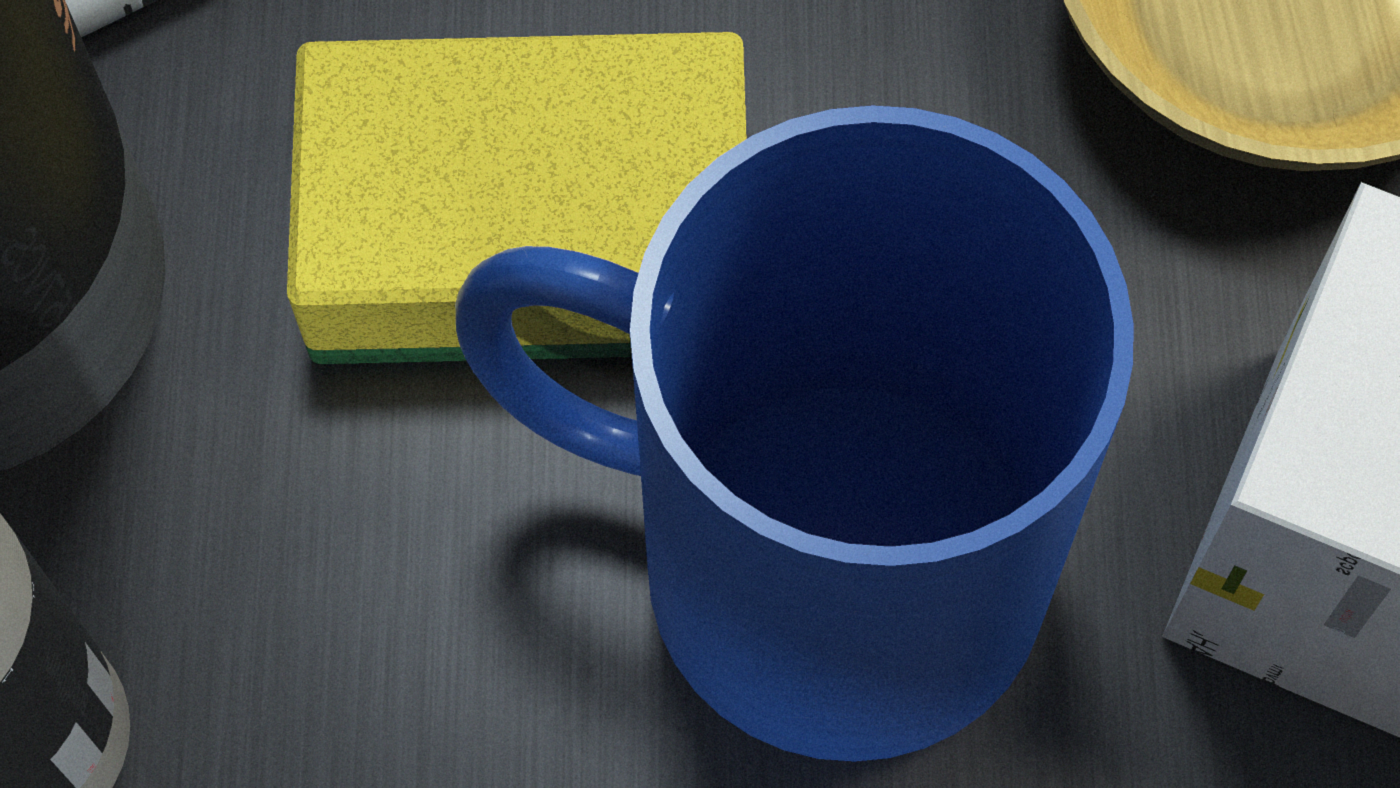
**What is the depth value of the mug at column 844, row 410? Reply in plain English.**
The distance from the camera to the mug at column 844, row 410 is 52.1cm.

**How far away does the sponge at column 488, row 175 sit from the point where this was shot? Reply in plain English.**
Measured from the camera, the sponge at column 488, row 175 is 51.1cm away.

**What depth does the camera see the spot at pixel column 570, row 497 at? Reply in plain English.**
The distance from the camera to the spot at pixel column 570, row 497 comes out to 51.9cm.

